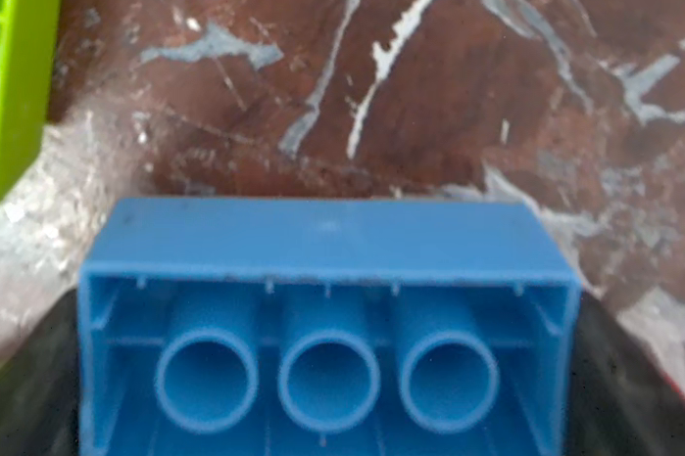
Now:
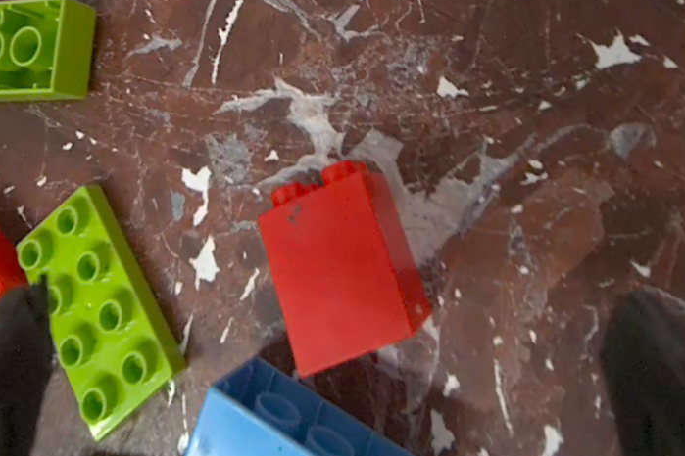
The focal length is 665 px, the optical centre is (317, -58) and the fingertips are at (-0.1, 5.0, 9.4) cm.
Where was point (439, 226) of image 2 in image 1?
out of view
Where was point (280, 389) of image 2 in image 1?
out of view
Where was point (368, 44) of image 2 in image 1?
[681, 137]
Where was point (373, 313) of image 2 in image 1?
out of view
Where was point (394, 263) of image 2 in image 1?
out of view
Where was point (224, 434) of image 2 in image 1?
out of view
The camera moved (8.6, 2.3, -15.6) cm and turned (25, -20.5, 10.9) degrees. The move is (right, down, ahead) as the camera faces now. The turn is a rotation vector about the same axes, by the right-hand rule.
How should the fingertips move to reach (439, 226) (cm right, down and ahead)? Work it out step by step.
Same point in image 1: out of view, so can't triangulate
Estimated depth ≈ 19.7 cm
Right of the camera ≈ 3.6 cm
Down from the camera ≈ 7.9 cm
Offset = (right, down, depth) - fingertips = (3.6, 7.9, 19.7) - (-0.1, 5.0, 9.4) = (3.7, 2.9, 10.3) cm
Between the fingers? no
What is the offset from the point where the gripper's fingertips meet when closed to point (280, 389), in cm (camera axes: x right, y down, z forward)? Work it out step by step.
Same point in image 1: out of view, so can't triangulate
Estimated depth ≈ 19.1 cm
Right of the camera ≈ -1.0 cm
Down from the camera ≈ 12.0 cm
Offset = (right, down, depth) - fingertips = (-1.0, 12.0, 19.1) - (-0.1, 5.0, 9.4) = (-0.9, 7.0, 9.7) cm
Between the fingers? no
